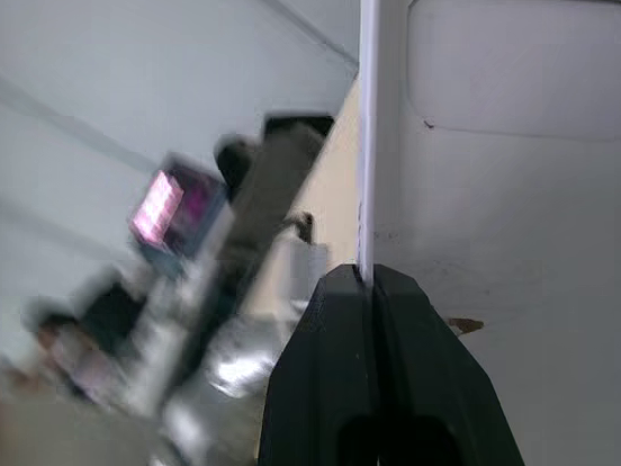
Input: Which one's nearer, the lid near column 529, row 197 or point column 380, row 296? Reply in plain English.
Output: In this photo, of the lid near column 529, row 197 and point column 380, row 296, the one closer to the camera is point column 380, row 296.
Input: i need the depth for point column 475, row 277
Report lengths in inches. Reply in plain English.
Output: In camera coordinates, point column 475, row 277 has a depth of 4.2 in.
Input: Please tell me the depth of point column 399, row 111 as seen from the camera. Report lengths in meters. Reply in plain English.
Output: Relative to the camera, point column 399, row 111 sits at a depth of 0.113 m.
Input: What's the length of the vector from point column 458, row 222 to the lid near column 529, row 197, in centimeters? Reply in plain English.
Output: The distance from point column 458, row 222 to the lid near column 529, row 197 is 2.1 cm.
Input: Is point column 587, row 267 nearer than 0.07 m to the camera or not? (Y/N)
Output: N
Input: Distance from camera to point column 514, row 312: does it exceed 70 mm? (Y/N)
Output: Y
